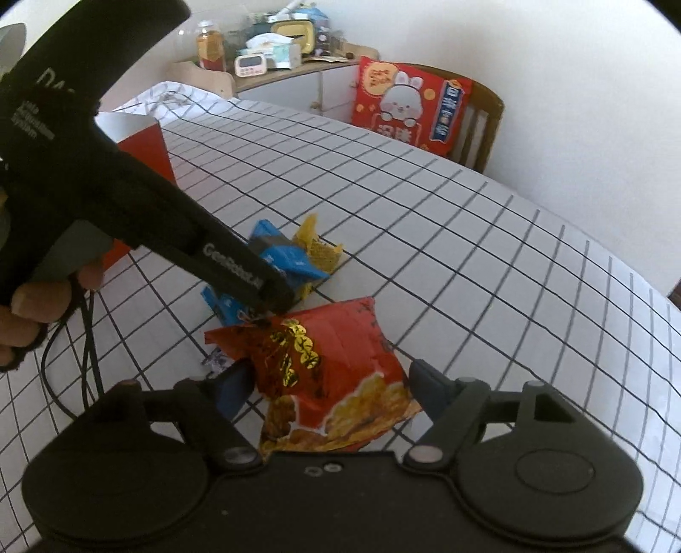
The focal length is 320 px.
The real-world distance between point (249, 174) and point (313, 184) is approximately 8.4 centimeters.
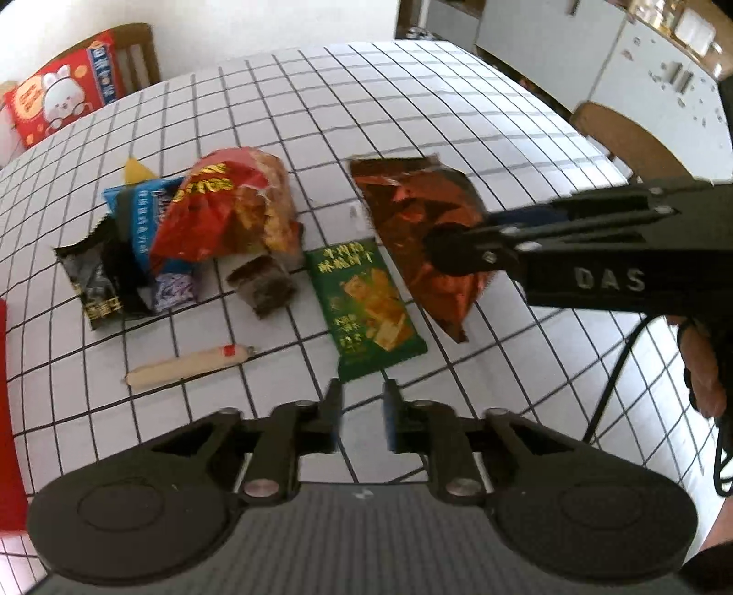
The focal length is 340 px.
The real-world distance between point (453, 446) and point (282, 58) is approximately 49.0 centimeters.
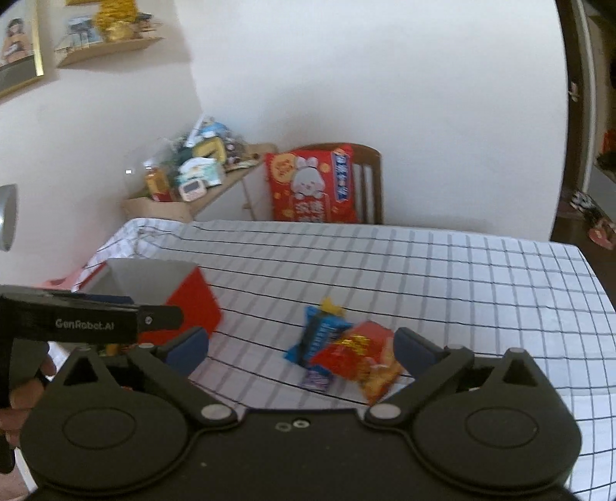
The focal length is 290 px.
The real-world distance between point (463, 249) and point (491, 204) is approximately 75.9 centimeters.
